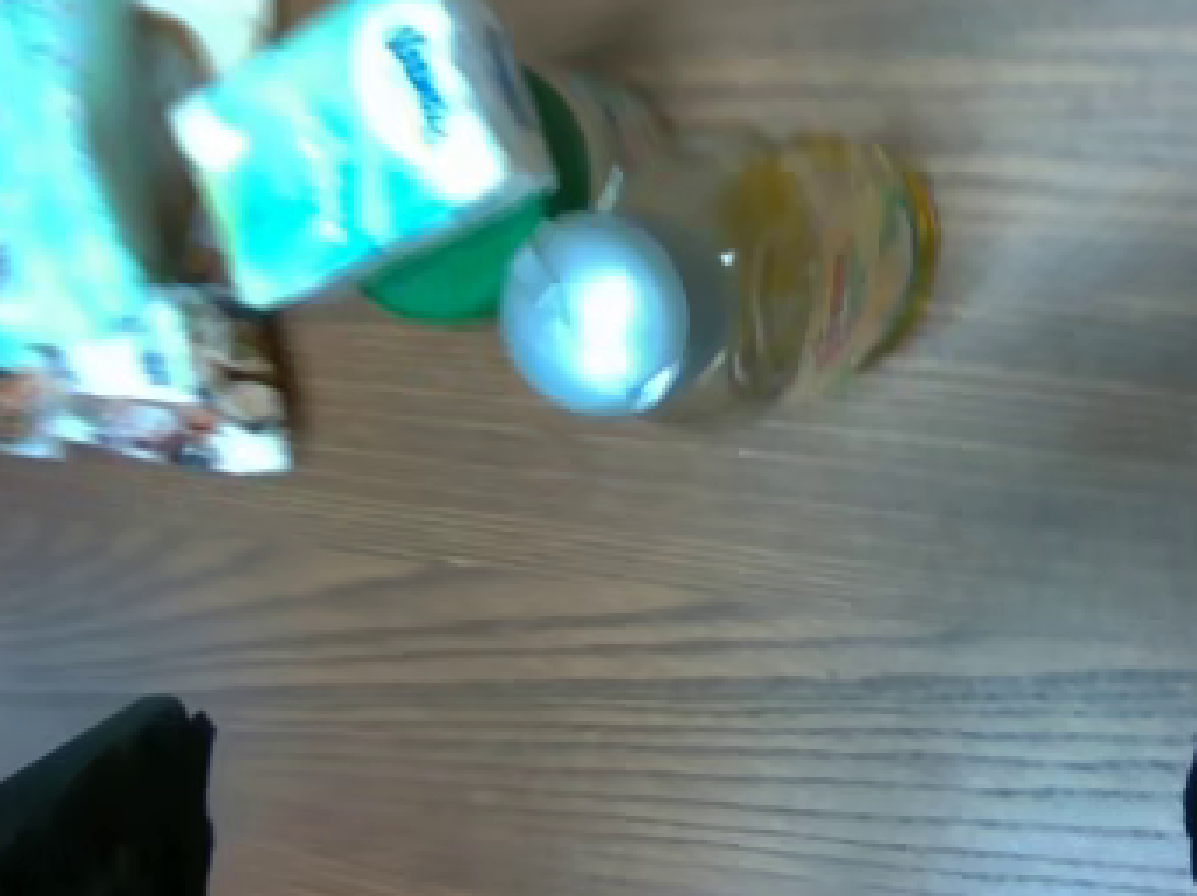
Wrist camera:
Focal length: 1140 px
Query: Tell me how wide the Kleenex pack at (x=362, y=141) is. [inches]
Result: 2
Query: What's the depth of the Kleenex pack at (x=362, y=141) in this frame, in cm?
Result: 24
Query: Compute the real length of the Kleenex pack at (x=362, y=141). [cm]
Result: 8
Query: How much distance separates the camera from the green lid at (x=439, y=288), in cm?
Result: 27
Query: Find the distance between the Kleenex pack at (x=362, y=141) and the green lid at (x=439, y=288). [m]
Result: 0.04
